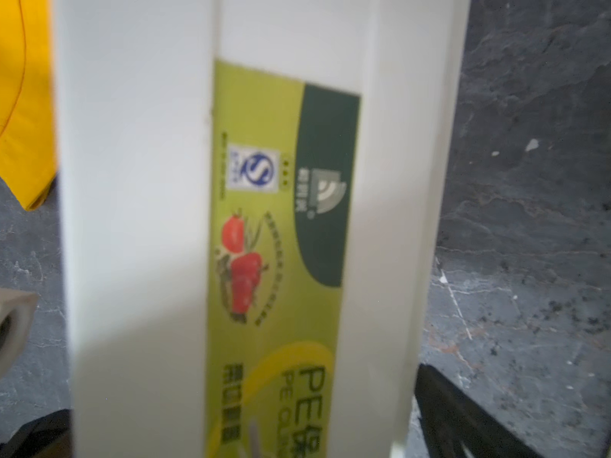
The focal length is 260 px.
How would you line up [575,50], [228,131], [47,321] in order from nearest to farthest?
[228,131], [575,50], [47,321]

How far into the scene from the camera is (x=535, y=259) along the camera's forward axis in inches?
5.55

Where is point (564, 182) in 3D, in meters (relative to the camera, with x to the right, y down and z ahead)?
(0.131, -0.022, 0.135)

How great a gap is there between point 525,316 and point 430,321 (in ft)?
0.157

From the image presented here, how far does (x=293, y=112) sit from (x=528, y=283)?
0.527ft

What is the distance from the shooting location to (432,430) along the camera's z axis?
0.085m

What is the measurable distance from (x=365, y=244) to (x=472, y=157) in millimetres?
115

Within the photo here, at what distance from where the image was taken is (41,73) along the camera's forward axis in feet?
0.574

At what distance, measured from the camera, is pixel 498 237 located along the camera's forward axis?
0.143 meters

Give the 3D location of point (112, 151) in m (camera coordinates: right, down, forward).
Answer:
(-0.033, -0.012, 0.043)

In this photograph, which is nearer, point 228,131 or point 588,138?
point 228,131

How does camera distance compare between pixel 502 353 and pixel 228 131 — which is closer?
pixel 228 131

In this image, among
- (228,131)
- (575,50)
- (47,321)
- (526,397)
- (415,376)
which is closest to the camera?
(228,131)

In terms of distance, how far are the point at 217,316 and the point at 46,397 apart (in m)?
0.317

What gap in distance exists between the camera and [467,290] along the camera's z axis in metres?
0.149

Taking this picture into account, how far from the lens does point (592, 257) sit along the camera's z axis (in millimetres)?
136

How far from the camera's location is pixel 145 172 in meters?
0.045

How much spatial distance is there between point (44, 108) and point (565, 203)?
333 mm

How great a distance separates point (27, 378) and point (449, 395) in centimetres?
35.8

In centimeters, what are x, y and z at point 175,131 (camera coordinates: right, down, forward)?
(-2.3, -1.6, 4.5)

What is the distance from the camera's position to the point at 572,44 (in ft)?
0.421

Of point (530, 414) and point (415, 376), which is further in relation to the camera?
point (530, 414)

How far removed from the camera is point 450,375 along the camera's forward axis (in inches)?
6.14
